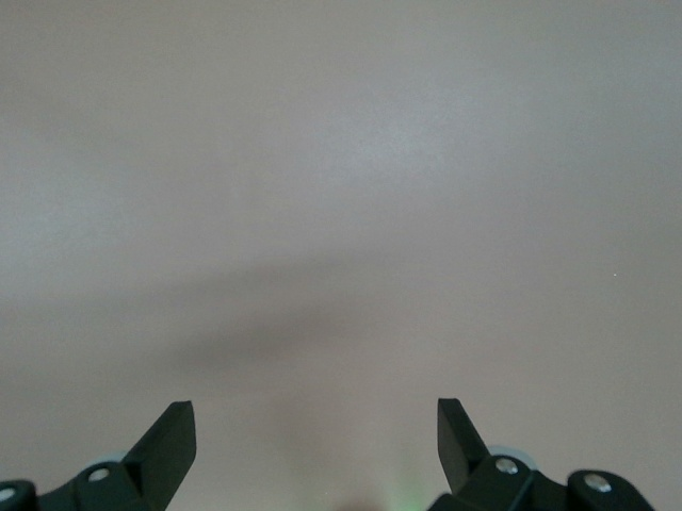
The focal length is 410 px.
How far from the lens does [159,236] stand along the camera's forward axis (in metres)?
0.646

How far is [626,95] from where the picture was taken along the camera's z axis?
0.602m

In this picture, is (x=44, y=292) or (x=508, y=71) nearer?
(x=508, y=71)

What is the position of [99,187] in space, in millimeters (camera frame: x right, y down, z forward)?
(-379, -108, 635)

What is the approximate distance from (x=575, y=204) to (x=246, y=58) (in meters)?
0.543

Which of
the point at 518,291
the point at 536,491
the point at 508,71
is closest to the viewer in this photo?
the point at 536,491

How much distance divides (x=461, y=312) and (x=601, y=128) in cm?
34.6

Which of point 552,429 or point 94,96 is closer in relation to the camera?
point 94,96

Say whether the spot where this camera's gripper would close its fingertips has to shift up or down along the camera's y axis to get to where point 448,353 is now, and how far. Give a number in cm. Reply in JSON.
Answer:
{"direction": "down", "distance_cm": 9.8}

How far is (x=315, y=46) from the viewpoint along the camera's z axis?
1.961 feet

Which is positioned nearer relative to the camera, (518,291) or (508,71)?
(508,71)

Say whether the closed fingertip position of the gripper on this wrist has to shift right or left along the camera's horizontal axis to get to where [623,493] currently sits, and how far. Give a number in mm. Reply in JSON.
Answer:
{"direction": "right", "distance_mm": 74}

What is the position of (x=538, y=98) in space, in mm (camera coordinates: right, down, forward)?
(288, -235, 604)

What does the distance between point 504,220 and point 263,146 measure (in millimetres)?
385

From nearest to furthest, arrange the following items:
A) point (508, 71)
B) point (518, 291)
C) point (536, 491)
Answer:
point (536, 491)
point (508, 71)
point (518, 291)

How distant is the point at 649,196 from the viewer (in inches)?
24.59

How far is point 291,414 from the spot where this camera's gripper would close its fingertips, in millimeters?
570

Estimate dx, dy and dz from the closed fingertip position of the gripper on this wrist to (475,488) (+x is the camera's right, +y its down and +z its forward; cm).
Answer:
(4.3, -0.3, -6.3)

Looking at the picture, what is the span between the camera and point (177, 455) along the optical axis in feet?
0.444

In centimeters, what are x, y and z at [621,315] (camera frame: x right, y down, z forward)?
(44.6, 9.4, 65.5)

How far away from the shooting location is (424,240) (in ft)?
2.104

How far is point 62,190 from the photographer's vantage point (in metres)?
0.636

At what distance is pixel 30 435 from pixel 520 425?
83.8 centimetres

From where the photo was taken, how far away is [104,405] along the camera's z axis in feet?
2.271

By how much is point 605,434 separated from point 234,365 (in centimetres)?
63.3

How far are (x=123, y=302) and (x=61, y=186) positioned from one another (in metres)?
0.203

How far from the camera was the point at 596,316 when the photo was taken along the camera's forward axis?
656mm
